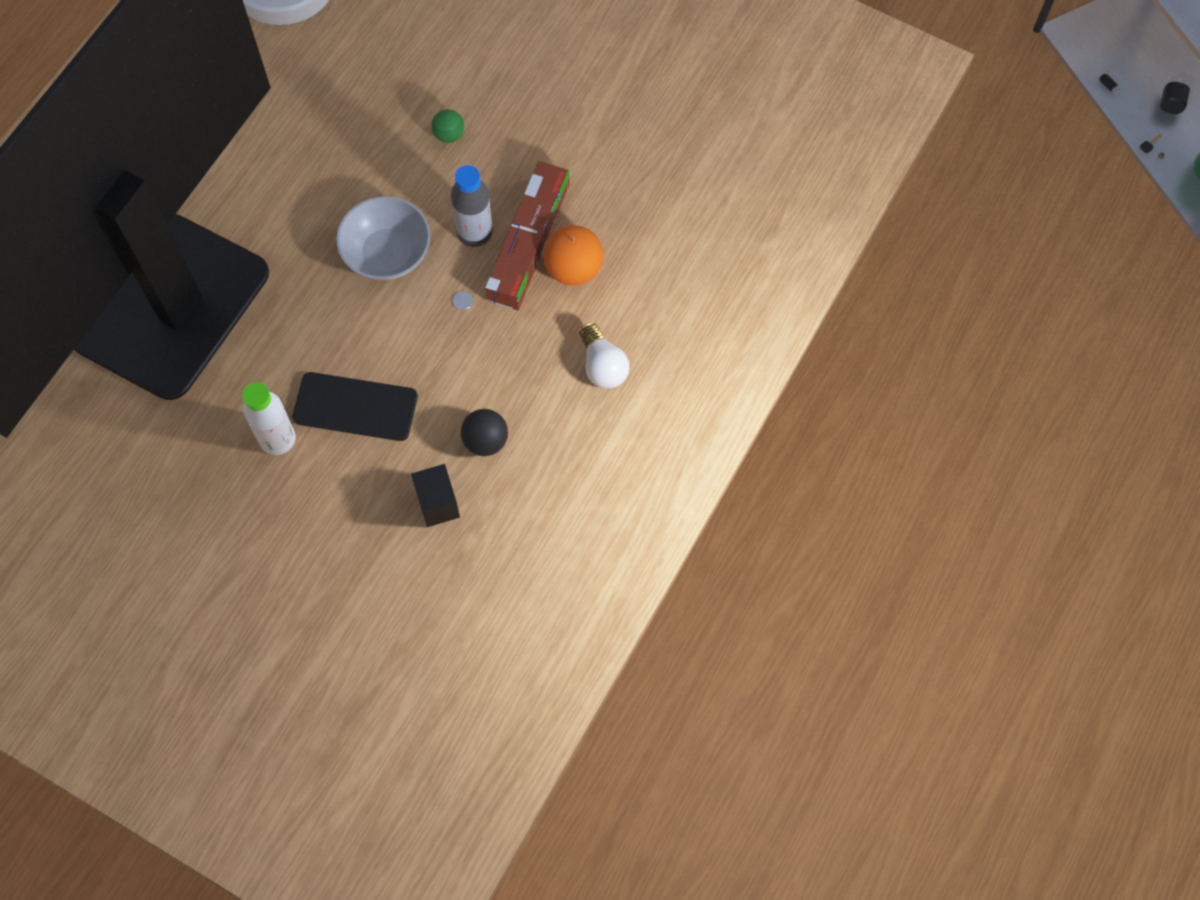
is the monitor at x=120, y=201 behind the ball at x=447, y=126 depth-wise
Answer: No
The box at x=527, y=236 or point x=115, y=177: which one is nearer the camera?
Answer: point x=115, y=177
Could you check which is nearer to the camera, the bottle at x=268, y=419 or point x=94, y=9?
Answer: bottle at x=268, y=419
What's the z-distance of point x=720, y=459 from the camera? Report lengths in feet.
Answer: 6.1
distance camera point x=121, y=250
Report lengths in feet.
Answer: 5.7
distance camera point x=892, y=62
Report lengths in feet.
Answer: 6.8
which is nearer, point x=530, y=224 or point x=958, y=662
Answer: point x=530, y=224
